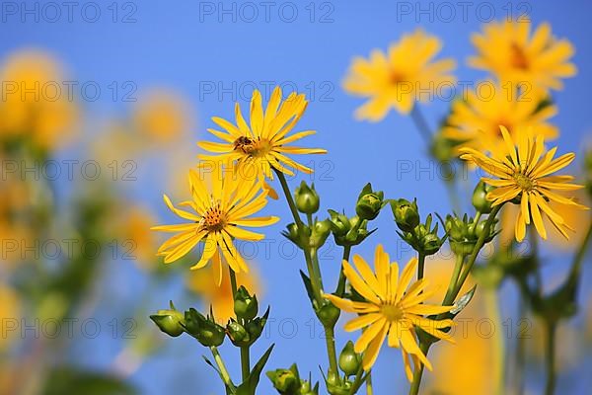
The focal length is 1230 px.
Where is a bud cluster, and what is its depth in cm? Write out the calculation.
Pixel: (415, 227)
Opposite edges: (394, 200), (436, 252)
Span in the image = √((436 − 394)² + (252 − 200)²) = 67 px
Physical span ≈ 3.7 cm
Distance from the camera = focal length × physical span ÷ span in the image = 1230 × 3.7 ÷ 67 = 67.9 cm
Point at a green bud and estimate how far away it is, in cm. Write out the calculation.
Pixel: (203, 328)
Opposite edges: (185, 314), (223, 342)
Span in the image = √((223 − 185)² + (342 − 314)²) = 47 px
Physical span ≈ 2.5 cm
Distance from the camera = focal length × physical span ÷ span in the image = 1230 × 2.5 ÷ 47 = 65.4 cm
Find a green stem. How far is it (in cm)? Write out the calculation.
Pixel: (244, 348)
Opposite edges: (231, 269), (246, 379)
Span in the image = √((246 − 231)² + (379 − 269)²) = 111 px
Physical span ≈ 5.9 cm
Distance from the camera = focal length × physical span ÷ span in the image = 1230 × 5.9 ÷ 111 = 65.4 cm
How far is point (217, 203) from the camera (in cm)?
68.0
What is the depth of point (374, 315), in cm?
62.2
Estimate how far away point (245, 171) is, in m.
0.685
